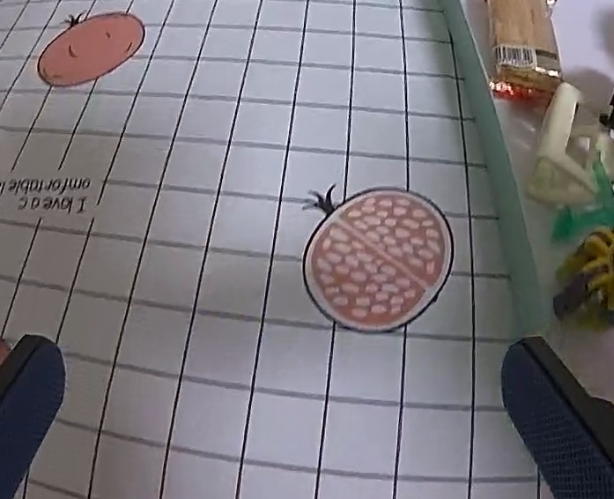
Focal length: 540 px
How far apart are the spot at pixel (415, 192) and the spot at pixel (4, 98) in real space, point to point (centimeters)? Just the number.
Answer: 24.3
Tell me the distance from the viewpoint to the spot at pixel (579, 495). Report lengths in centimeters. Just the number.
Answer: 7.7
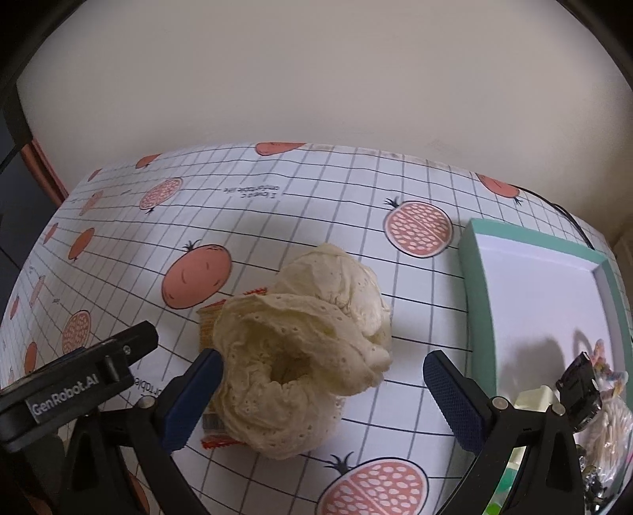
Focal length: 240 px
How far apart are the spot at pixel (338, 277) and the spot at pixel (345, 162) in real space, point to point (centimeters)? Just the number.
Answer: 18.8
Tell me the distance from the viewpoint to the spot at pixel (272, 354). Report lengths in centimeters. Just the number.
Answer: 10.6
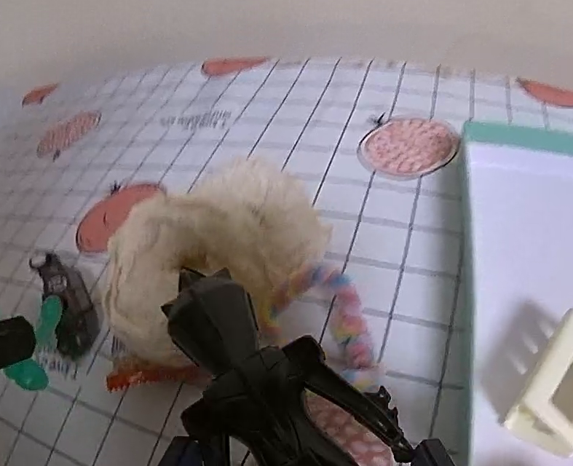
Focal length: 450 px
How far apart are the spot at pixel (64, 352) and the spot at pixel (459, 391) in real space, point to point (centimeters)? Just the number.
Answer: 21.0
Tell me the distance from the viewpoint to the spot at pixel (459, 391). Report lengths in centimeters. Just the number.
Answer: 17.4
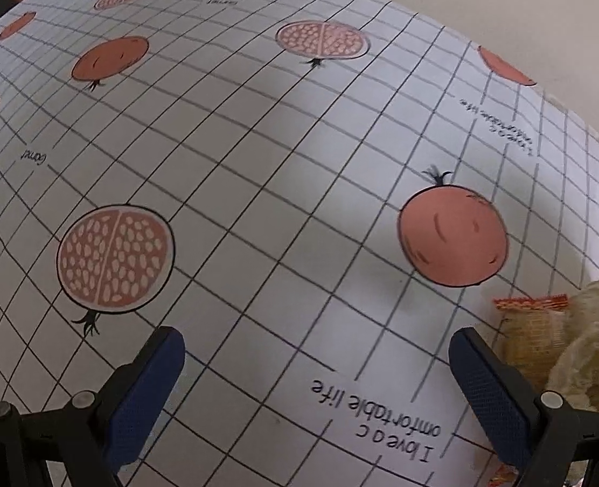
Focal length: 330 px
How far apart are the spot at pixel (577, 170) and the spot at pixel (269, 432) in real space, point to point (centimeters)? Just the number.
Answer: 28.9
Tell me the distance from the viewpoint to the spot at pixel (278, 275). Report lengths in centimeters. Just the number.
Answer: 15.3
